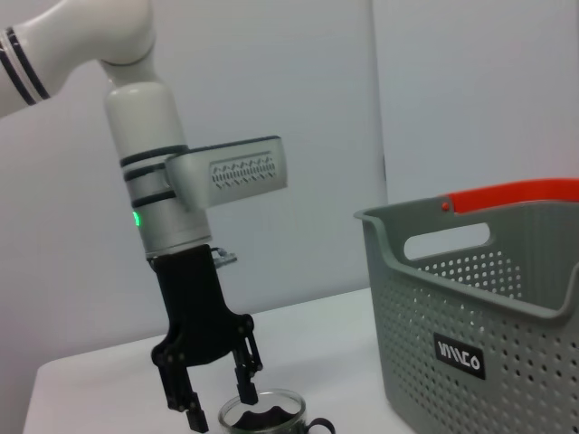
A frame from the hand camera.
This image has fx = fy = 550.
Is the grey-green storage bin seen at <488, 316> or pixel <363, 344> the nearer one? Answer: grey-green storage bin seen at <488, 316>
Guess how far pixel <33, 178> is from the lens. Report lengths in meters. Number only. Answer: 0.827
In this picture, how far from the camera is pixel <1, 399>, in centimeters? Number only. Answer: 83.4
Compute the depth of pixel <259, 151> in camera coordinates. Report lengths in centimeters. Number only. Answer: 47.8
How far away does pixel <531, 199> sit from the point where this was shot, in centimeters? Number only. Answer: 61.7
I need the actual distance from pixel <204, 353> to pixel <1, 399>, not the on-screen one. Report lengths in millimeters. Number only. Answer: 539
